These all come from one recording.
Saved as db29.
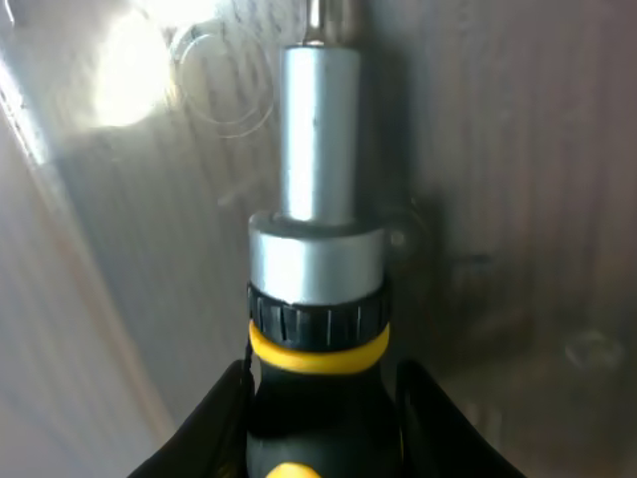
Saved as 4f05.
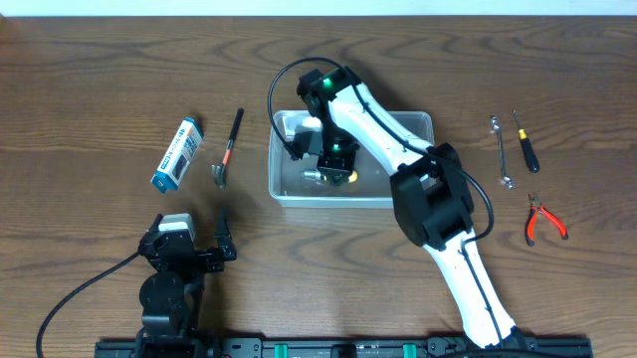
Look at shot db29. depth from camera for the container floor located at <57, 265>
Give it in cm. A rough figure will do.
Approximately 12 cm.
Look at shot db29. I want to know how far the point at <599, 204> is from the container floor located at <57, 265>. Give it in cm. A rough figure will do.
Approximately 13 cm.
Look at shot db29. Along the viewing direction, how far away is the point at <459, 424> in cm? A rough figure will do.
Approximately 7 cm.
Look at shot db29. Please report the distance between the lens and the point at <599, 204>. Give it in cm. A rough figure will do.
Approximately 7 cm.
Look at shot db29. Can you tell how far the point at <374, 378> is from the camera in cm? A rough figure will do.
Approximately 8 cm.
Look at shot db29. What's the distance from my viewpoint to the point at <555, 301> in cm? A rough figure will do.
Approximately 8 cm.
